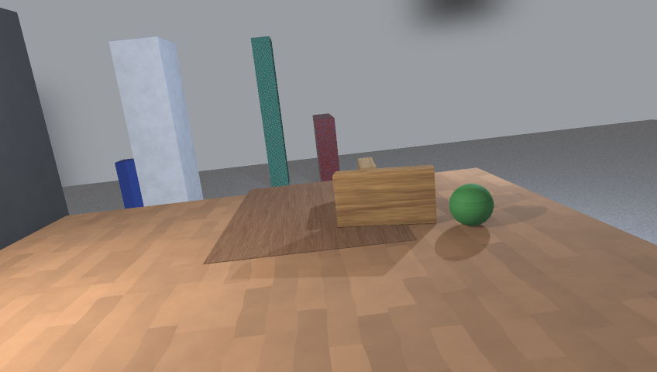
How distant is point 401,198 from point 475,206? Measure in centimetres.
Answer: 11.7
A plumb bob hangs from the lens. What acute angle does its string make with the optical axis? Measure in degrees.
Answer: 77
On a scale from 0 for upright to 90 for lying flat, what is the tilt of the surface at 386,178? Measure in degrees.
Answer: 0
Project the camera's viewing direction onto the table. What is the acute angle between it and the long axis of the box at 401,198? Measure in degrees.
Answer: 79
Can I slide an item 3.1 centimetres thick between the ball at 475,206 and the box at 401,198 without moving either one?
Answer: Nope.
